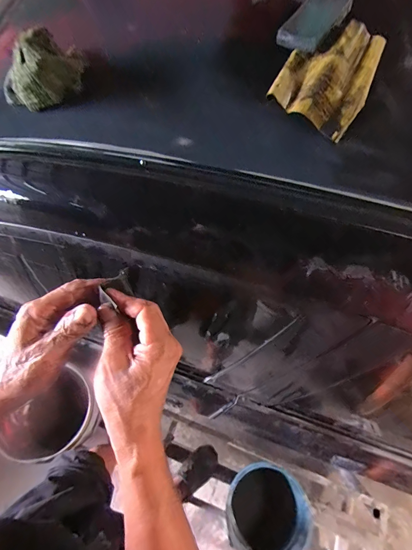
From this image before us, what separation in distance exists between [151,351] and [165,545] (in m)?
0.153

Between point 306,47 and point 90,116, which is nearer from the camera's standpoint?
point 306,47

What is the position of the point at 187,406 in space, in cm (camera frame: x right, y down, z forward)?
(-9.2, 66.0, 143.5)

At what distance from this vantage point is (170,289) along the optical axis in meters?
0.404

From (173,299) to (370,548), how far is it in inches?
49.74

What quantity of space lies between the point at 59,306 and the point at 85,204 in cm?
17.9

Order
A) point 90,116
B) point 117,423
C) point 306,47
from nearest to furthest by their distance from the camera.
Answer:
point 117,423
point 306,47
point 90,116

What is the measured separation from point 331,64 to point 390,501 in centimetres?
186.5

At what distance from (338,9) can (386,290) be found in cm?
33.5

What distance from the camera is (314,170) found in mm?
305

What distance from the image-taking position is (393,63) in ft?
1.046

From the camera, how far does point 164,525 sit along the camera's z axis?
233 mm

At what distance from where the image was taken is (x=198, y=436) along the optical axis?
1468 mm

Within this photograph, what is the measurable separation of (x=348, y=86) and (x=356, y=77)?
0.015 metres

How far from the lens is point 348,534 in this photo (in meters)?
1.031

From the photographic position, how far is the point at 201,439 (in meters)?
1.462

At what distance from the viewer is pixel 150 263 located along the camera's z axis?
0.364 m

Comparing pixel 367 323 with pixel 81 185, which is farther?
pixel 81 185

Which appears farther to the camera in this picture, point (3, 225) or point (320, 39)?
point (3, 225)

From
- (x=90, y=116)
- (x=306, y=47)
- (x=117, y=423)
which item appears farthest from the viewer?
(x=90, y=116)

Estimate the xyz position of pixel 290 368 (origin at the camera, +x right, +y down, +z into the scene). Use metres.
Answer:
(0.135, 0.149, 0.456)

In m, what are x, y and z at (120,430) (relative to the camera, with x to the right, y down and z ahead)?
(-0.072, 0.130, 0.240)

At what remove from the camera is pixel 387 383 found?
122.7 cm
